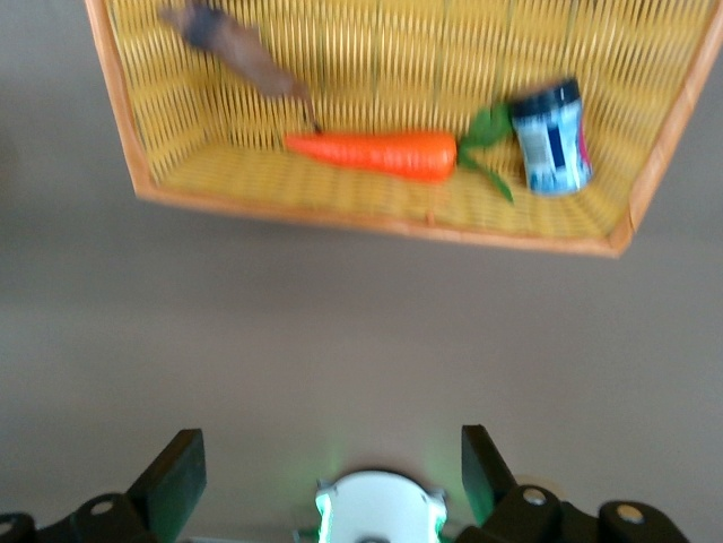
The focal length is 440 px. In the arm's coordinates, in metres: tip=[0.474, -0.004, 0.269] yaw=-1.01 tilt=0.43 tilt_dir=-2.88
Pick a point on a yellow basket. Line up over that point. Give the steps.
Yellow basket: at (385, 65)
Spot straight below the gripper: (382, 214)
Gap right in the picture ~ -0.003 m
Gap up in the picture ~ 0.104 m
Picture right, in the arm's axes = (cos(yaw), sin(yaw)) = (cos(-1.01), sin(-1.01)) = (0.532, -0.847)
Picture up, in the arm's axes = (-sin(yaw), cos(yaw)) = (0.847, 0.532)
Move = gap right * picture right + gap up * picture up = -0.003 * (0.532, -0.847) + 0.104 * (0.847, 0.532) = (0.086, 0.058) m
New position = tip + move = (0.474, -0.004) + (0.086, 0.058) = (0.560, 0.054) m
Length of the move = sqrt(0.086**2 + 0.058**2) = 0.104 m
Lined up before moving (within 0.02 m)? 0.104 >= 0.02, so no
